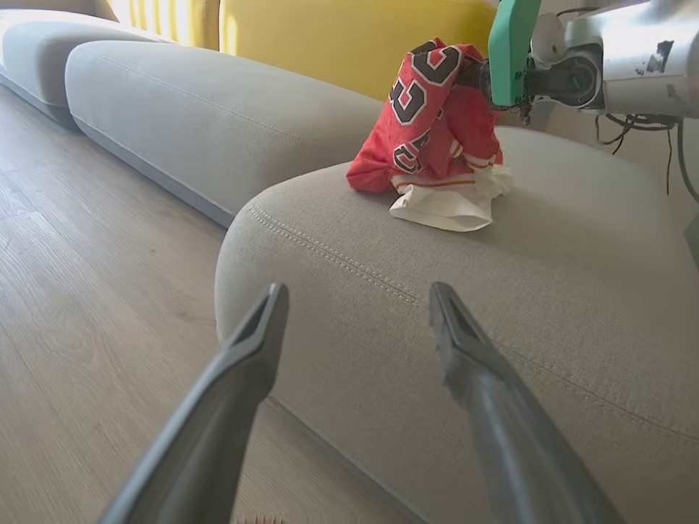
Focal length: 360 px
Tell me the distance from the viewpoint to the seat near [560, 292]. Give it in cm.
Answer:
Its depth is about 32.0 cm.
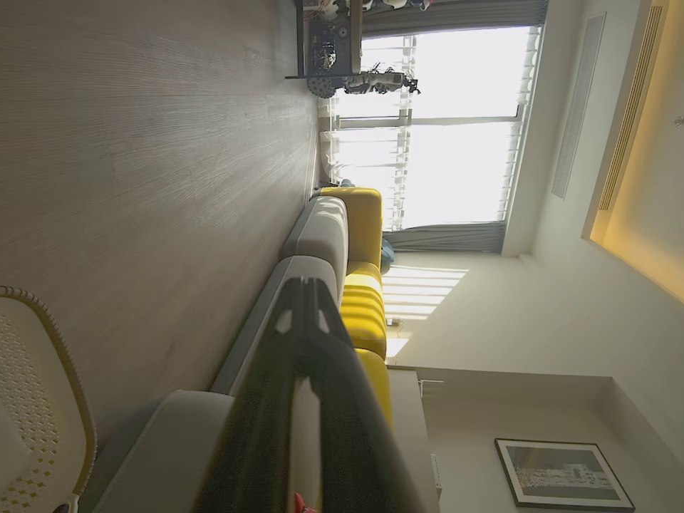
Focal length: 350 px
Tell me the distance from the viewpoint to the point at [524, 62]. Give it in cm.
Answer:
Its depth is about 373.4 cm.
